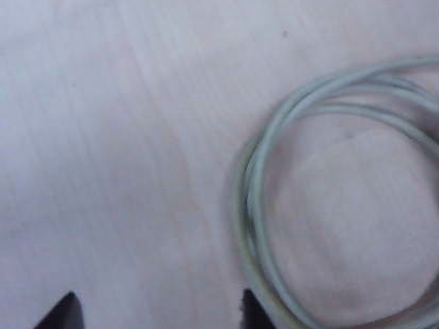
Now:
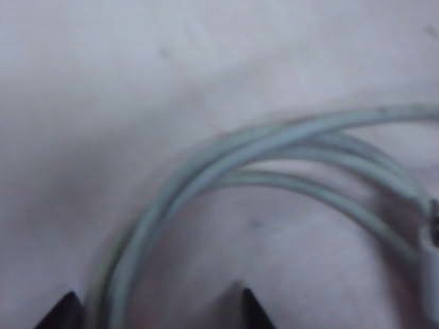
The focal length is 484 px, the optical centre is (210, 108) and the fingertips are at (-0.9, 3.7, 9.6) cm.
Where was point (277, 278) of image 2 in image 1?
[358, 169]
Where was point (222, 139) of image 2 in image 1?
[320, 78]
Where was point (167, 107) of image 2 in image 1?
[288, 67]
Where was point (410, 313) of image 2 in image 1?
out of view
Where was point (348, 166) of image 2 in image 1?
[398, 96]
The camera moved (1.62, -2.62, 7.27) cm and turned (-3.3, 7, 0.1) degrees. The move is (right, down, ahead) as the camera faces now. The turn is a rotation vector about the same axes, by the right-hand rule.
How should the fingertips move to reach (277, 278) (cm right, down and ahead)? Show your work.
In image 1: (358, 169)
Lens distortion: small
Corrected for the turn = (358, 169) rotated by (3.3, -7, -0.1) degrees = (295, 139)
Parallax in y = 139 - 278 = -139 px
Pixels from centre = 139 - 108 = 31 px
Depth = (focal length * move down - pixels from centre * move ahead) / parallax = (484 * (-2.62) - 31 * 7.27) / (-139) = (-1268.08 - 225.37) / (-139) = -1493.45 / (-139) = 10.7 cm
Right of the camera = (x - centre x) * depth / focal length = (277 - 210) * 10.7 / 484 = 1.5 cm
Down from the camera = (y - centre y) * depth / focal length = (278 - 108) * 10.7 / 484 = 3.8 cm
From the fingertips = (right, down, depth) - fingertips = (1.5, 3.8, 10.7) - (-0.9, 3.7, 9.6) = (2.4, 0.1, 1.1) cm
Is that point where the fingertips would close? maybe
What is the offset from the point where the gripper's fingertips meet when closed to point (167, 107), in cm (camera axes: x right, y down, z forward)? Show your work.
In image 1: (288, 67)
Lens distortion: small
Corrected for the turn = (288, 67) rotated by (3.3, -7, -0.1) degrees = (228, 39)
Parallax in y = 39 - 107 = -68 px
Pixels from centre = 39 - 108 = -69 px
Depth = (focal length * move down - pixels from centre * move ahead) / parallax = (484 * (-2.62) - (-69) * 7.27) / (-68) = (-1268.08 - (-501.63)) / (-68) = -766.45 / (-68) = 11.3 cm
Right of the camera = (x - centre x) * depth / focal length = (167 - 210) * 11.3 / 484 = -1.0 cm
Down from the camera = (y - centre y) * depth / focal length = (107 - 108) * 11.3 / 484 = 0.0 cm
From the fingertips = (right, down, depth) - fingertips = (-1.0, 0.0, 11.3) - (-0.9, 3.7, 9.6) = (-0.1, -3.7, 1.7) cm
Is that point where the fingertips would close? no
